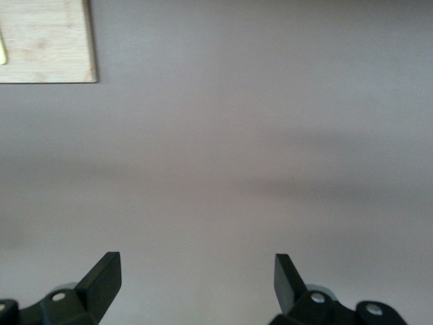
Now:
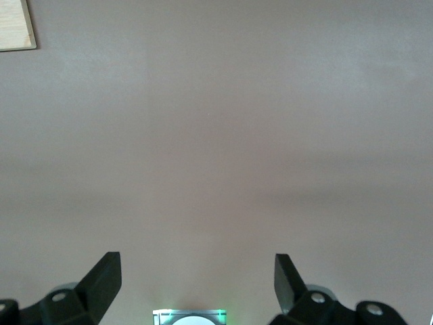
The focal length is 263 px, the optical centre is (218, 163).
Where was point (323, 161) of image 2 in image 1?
[398, 227]
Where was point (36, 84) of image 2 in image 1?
[91, 119]
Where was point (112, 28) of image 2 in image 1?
[181, 66]
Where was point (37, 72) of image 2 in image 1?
[94, 107]
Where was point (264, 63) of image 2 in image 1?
[349, 117]
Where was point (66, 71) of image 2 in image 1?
[125, 108]
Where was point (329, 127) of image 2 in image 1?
[413, 192]
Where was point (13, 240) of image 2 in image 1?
[54, 273]
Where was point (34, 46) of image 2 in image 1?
[94, 80]
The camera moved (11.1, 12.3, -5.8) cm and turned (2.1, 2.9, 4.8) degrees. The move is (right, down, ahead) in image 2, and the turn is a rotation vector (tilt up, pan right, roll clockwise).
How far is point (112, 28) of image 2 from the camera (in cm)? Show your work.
In image 1: (181, 66)
Lens distortion: small
Without the rotation = (181, 66) rotated by (-2.1, -2.9, -4.8) degrees = (160, 80)
Disparity in y = 80 - 28 = 52 px
Pixels from centre = 80 - 163 = -83 px
Depth = (focal length · move down - pixels from centre · move ahead) / disparity = (263 · 12.3 - (-83) · (-5.8)) / 52 = (3234.9 - 481.4) / 52 = 2753.5 / 52 = 53.0 cm
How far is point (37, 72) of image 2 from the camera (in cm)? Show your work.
In image 1: (94, 107)
Lens distortion: small
Without the rotation = (94, 107) rotated by (-2.1, -2.9, -4.8) degrees = (74, 127)
Disparity in y = 127 - 72 = 55 px
Pixels from centre = 127 - 163 = -36 px
Depth = (focal length · move down - pixels from centre · move ahead) / disparity = (263 · 12.3 - (-36) · (-5.8)) / 55 = (3234.9 - 208.8) / 55 = 3026.1 / 55 = 55.0 cm
